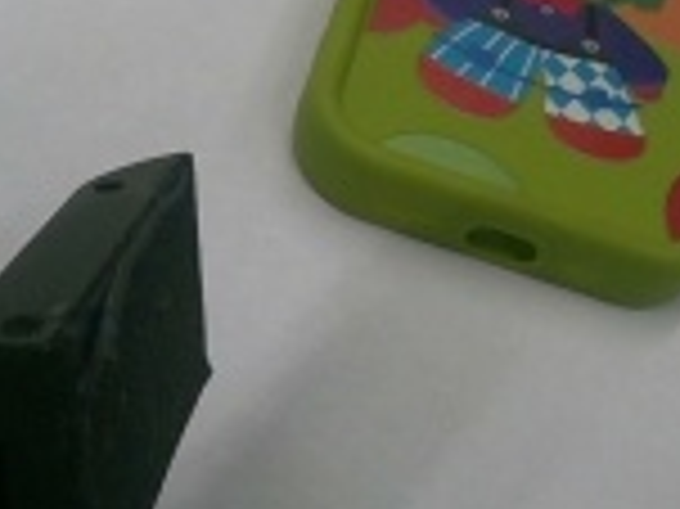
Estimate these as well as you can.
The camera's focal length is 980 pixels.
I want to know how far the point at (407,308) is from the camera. Around 15.4cm.
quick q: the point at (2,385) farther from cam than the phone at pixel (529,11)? no
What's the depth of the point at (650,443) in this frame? 15.1cm from the camera.
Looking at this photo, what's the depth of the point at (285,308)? About 15.0cm.
